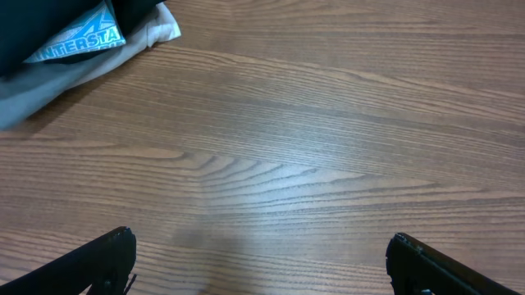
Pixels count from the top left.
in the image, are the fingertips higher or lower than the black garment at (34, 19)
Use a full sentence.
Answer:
In the image, the fingertips appear lower than the black garment at (34, 19).
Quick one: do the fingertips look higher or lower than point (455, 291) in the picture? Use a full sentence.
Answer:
In the picture, the fingertips appear higher than point (455, 291).
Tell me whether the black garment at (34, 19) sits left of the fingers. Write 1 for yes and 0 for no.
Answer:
1
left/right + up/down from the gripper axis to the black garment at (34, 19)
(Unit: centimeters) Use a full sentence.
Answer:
To line the gripper up with the black garment at (34, 19) in its own frame, it should move 21.5 centimeters left and 7.2 centimeters up.
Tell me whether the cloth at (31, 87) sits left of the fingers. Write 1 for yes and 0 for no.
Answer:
1
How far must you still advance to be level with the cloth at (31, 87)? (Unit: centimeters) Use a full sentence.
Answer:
The approach-axis offset between the TCP and the cloth at (31, 87) is 23.2 centimeters.
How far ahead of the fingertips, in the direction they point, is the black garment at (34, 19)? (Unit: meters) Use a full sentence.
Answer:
For the fingertips to be even with the black garment at (34, 19), the arm must advance 0.204 meters.
